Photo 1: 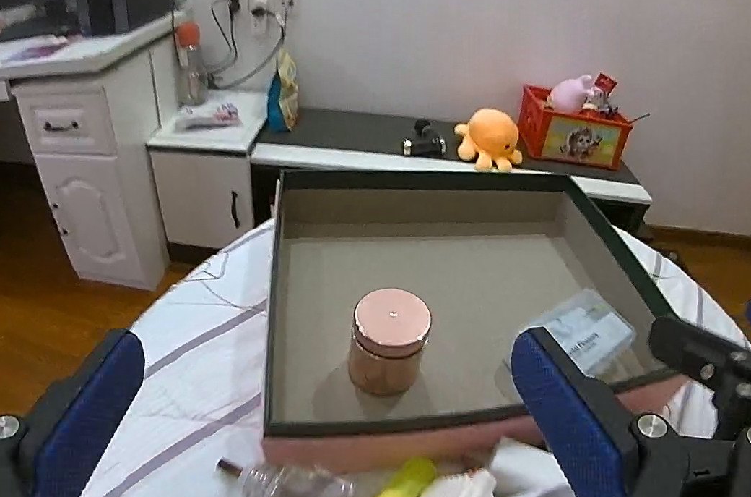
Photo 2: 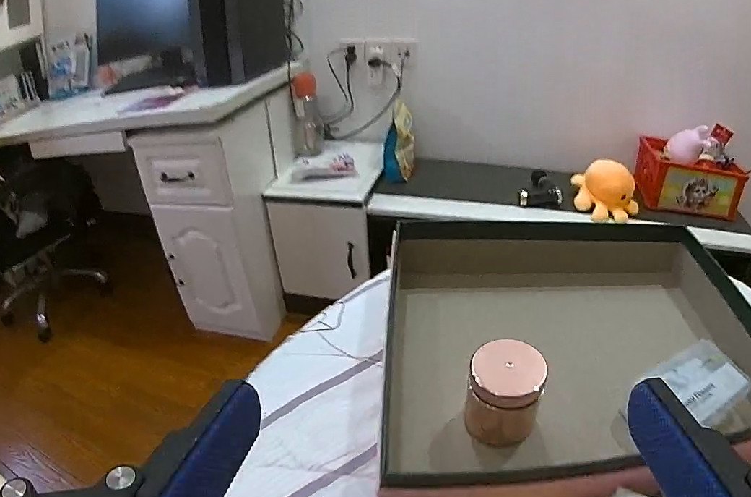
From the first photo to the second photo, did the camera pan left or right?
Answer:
left
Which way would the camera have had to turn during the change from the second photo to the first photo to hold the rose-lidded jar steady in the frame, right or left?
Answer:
left
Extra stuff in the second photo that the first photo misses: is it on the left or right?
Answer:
left
